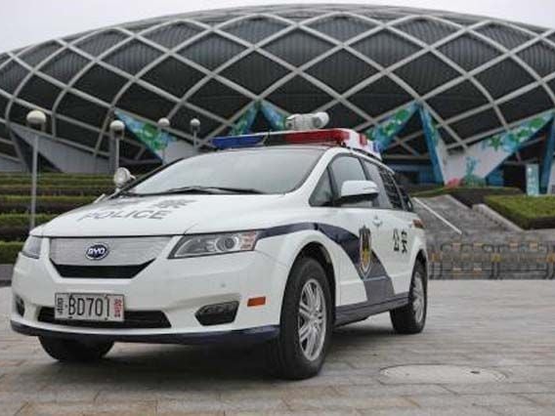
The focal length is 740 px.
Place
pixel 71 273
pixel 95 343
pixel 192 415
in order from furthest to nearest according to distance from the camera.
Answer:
pixel 95 343
pixel 71 273
pixel 192 415

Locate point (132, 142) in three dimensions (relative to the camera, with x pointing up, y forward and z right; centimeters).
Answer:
(512, 5718, -1126)

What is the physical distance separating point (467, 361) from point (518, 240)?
2026cm

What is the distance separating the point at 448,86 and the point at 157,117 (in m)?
21.0

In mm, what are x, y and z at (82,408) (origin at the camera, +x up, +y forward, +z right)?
(-1048, 3844, -1018)

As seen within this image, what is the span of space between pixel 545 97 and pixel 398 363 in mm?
51804

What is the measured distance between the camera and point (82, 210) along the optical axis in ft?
16.2

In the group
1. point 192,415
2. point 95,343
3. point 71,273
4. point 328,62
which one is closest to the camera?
point 192,415

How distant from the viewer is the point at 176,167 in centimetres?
604

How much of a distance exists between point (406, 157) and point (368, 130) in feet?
18.6

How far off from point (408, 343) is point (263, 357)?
251 cm

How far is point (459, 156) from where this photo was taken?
55.3 meters

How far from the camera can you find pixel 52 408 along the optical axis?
384 centimetres

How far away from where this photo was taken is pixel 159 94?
2064 inches

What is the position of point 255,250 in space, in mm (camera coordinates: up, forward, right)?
(-249, 4319, -129)

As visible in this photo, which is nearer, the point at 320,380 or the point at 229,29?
the point at 320,380

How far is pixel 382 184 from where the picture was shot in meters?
6.93

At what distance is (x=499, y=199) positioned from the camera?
3117 centimetres

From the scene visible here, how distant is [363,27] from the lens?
52.2m

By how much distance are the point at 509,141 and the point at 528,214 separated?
27.5 meters

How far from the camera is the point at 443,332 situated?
7551mm

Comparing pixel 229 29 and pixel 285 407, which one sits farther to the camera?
pixel 229 29

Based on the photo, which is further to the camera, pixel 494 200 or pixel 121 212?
pixel 494 200
